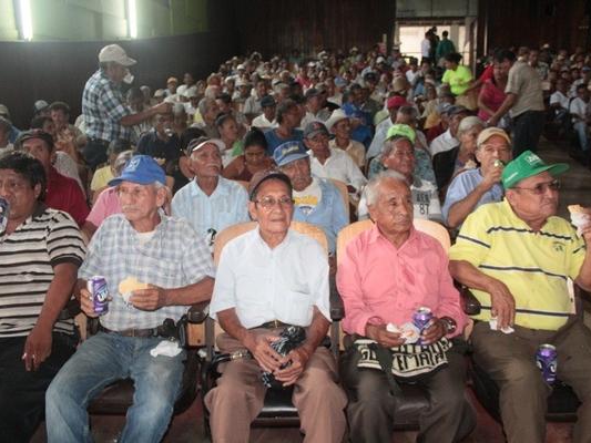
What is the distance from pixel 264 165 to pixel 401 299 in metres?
2.24

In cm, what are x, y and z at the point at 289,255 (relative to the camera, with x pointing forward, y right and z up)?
(254, -2, -14)

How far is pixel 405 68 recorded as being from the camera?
1407cm

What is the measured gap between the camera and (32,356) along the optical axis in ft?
7.90

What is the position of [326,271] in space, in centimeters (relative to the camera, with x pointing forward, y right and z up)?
(252, 13, -20)

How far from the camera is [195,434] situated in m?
2.86

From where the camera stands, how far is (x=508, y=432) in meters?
2.22

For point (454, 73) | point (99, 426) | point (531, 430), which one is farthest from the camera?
point (454, 73)

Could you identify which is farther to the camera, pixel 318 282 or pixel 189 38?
pixel 189 38

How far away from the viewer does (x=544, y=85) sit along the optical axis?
11.0 m

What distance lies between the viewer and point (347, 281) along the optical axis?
8.33 ft

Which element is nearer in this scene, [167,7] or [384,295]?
[384,295]

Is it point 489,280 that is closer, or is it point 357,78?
point 489,280

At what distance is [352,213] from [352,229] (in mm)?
1660

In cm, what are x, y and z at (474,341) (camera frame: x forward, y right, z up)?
(257, 73, -49)

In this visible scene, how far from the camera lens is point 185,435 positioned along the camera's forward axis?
2849 mm

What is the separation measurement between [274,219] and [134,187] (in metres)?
0.61

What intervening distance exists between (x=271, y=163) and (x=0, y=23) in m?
4.04

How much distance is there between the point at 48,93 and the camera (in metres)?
7.58

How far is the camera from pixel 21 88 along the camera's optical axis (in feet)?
22.8

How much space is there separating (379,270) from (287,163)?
1.29 metres

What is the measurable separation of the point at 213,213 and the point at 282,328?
1260mm

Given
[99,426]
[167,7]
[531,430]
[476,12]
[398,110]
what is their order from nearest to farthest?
[531,430], [99,426], [398,110], [167,7], [476,12]
